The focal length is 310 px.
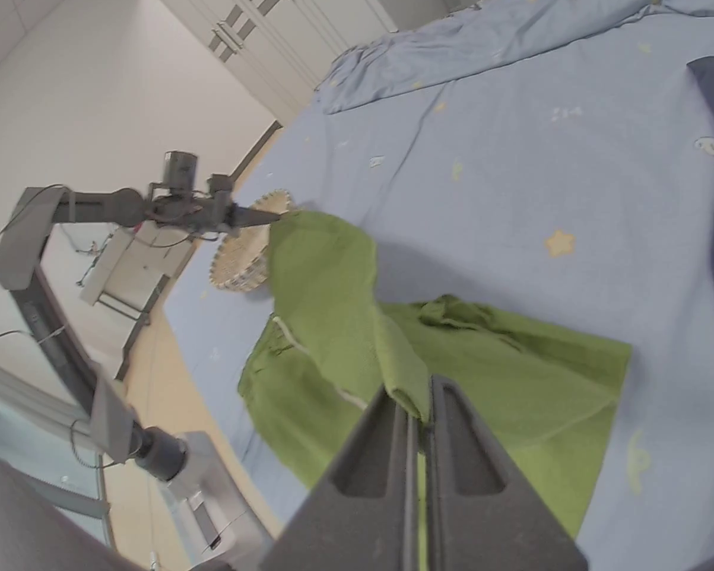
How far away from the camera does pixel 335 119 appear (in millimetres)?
952

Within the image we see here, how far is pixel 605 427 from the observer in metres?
0.198

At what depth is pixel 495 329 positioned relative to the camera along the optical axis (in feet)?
0.947

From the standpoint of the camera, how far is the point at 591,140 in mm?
304

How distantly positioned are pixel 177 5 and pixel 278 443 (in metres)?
2.599

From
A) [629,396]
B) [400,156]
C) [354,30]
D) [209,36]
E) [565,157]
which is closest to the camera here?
[629,396]

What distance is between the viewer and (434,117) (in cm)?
57.3

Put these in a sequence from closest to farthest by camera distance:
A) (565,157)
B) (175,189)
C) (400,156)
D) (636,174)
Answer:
(636,174), (565,157), (175,189), (400,156)

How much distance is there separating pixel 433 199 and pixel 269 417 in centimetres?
41.4

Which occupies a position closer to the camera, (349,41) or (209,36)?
(349,41)

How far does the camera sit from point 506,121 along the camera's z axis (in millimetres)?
426

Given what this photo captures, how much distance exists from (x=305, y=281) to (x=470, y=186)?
273 mm

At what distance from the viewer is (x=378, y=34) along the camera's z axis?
3.682 ft

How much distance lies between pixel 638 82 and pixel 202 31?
2546mm

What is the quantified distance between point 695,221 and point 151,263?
3.854 meters

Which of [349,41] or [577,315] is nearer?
[577,315]

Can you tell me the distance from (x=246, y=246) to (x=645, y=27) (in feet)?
3.431

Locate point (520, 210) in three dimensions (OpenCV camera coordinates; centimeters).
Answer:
(20.7, -9.1, 34.6)

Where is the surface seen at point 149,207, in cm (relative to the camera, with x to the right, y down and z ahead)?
(-31.4, -10.1, 41.5)

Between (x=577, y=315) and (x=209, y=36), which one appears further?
(x=209, y=36)

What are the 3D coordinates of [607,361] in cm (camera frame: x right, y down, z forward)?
(20.7, 7.6, 21.0)

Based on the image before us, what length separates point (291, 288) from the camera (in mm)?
402

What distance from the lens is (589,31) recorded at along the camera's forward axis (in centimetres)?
35.8
